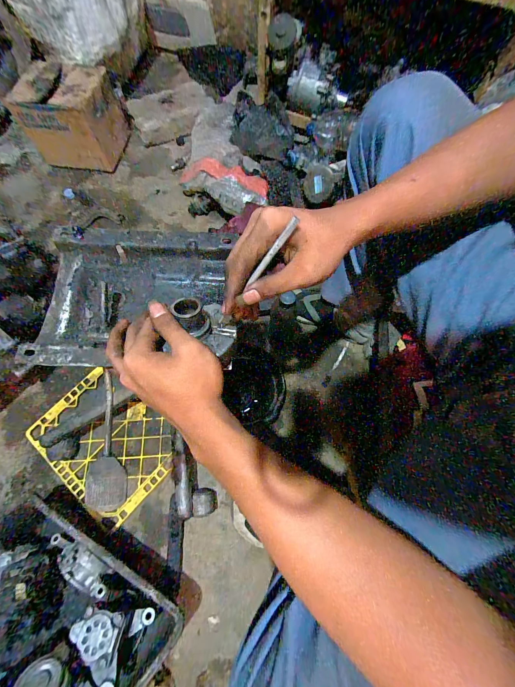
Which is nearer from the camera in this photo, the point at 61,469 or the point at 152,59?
the point at 61,469

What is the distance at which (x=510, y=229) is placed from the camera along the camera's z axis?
327mm

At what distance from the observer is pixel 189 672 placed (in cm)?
51.0

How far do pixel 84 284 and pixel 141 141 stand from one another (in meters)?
0.842

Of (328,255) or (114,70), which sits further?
(114,70)

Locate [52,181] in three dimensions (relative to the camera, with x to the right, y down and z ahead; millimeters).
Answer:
(-676, -533, 901)

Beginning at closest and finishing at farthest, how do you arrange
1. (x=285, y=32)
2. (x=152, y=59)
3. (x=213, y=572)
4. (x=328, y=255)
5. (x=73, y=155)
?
(x=328, y=255) < (x=213, y=572) < (x=285, y=32) < (x=73, y=155) < (x=152, y=59)

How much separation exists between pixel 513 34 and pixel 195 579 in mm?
1301

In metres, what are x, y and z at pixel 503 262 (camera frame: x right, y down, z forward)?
(0.301, -0.099, 0.344)

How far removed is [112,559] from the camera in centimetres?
48.8

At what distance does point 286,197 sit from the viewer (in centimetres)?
78.1

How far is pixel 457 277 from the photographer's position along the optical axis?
0.376 meters

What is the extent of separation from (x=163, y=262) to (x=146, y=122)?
0.863 meters

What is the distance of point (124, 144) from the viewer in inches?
34.88

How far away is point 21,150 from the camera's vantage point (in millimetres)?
917

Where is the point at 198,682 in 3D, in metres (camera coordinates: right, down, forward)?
(-0.114, 0.643, 0.505)

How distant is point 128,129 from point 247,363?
2.780 feet

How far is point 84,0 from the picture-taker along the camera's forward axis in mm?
735

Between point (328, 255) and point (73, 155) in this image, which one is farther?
point (73, 155)

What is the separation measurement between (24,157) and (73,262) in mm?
965

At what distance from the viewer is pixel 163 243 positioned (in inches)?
13.50

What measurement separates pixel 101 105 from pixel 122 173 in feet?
0.559

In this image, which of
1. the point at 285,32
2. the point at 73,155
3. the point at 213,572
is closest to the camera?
the point at 213,572
